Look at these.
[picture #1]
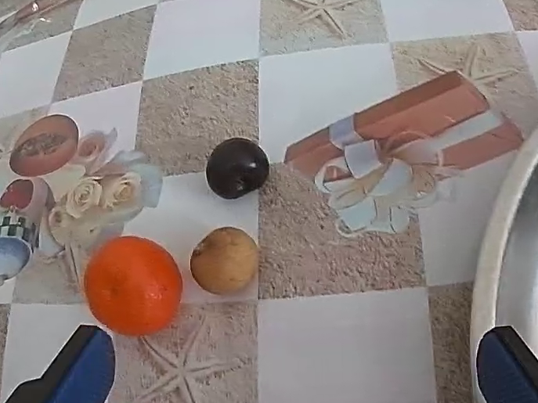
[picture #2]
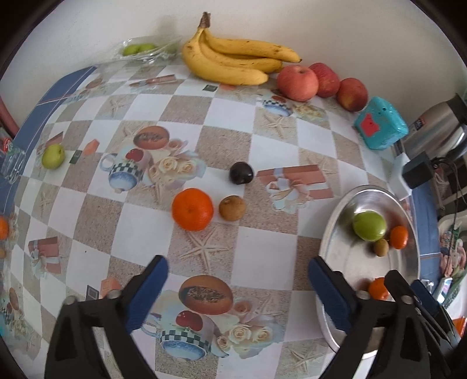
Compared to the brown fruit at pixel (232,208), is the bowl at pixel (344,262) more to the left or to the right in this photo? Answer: right
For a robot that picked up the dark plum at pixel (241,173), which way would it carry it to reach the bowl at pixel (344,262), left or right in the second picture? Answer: right
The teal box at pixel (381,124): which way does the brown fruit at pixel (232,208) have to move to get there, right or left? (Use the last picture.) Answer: right
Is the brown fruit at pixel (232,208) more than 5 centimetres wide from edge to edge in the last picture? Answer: no
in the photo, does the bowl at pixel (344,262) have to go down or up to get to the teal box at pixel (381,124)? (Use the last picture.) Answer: up
